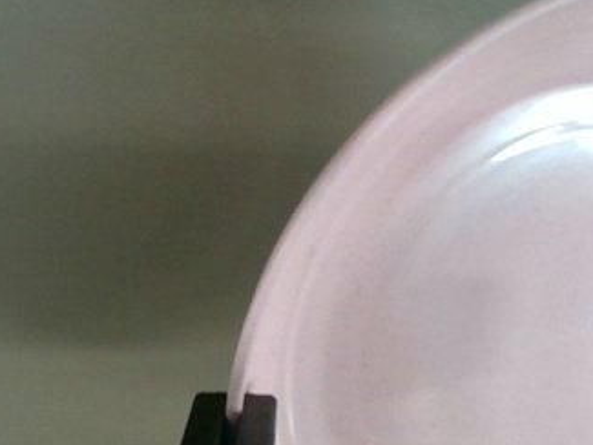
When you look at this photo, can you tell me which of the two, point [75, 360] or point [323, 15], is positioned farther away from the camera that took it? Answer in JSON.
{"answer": "point [75, 360]"}
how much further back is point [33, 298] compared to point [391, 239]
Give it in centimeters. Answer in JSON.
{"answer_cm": 15.8}
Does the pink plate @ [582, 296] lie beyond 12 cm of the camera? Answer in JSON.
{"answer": true}
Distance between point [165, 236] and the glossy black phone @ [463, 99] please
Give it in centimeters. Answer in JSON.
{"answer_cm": null}
